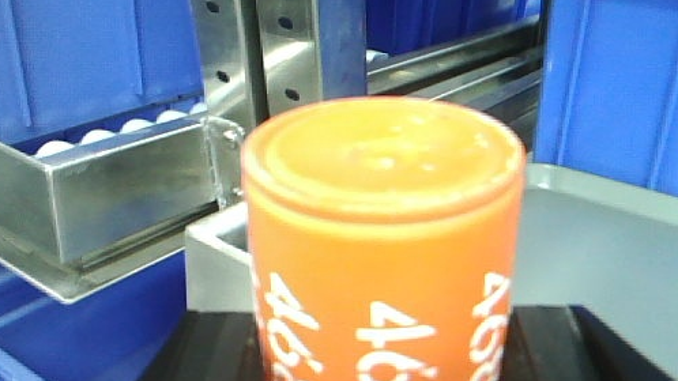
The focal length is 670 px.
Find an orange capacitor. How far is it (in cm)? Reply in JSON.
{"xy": [381, 207], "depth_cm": 8.6}
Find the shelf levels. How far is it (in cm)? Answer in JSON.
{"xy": [127, 191], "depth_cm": 47.7}
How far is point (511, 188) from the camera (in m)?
0.095
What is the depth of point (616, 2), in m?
0.463
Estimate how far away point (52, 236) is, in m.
0.443
